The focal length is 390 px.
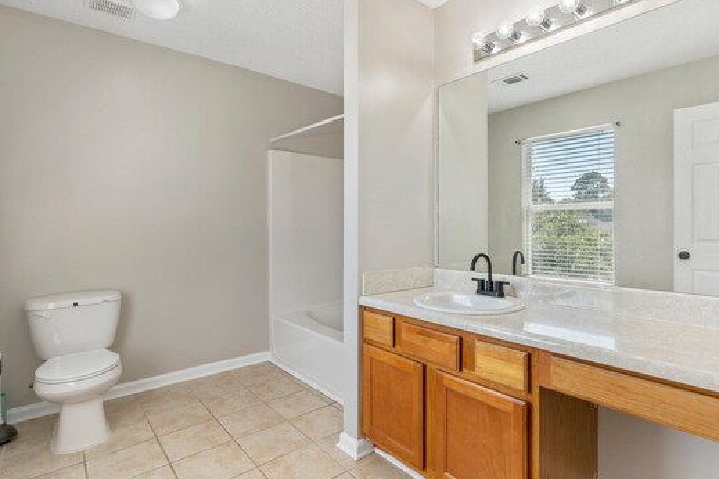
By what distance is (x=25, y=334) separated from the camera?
251cm

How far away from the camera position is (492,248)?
203 centimetres

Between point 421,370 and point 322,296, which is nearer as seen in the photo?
point 421,370

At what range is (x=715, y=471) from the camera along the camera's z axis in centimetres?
131

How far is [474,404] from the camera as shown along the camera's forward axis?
4.86 ft

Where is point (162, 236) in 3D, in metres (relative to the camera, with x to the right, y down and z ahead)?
(-1.43, -0.03, 2.96)

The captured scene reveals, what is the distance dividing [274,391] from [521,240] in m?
2.00

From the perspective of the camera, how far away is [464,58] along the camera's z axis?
7.04 ft

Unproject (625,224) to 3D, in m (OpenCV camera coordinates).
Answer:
(1.11, -0.06, 1.55)

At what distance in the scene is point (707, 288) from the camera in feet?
4.34

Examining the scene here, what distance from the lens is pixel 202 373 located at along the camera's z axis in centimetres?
313

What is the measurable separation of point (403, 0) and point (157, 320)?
2.71 meters

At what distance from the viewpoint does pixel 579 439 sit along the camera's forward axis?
1478 mm

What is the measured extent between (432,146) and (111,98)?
2.19 m

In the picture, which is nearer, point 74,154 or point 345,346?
point 345,346

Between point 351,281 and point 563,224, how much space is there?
1.08m

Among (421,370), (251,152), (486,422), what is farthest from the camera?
(251,152)

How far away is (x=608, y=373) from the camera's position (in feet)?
3.63

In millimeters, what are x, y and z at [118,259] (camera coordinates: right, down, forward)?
(-1643, 135, 2793)

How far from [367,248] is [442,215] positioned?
1.81ft

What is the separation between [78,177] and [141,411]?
5.11 feet

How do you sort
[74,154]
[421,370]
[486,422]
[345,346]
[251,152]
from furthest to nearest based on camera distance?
[251,152] → [74,154] → [345,346] → [421,370] → [486,422]

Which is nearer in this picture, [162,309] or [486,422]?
[486,422]
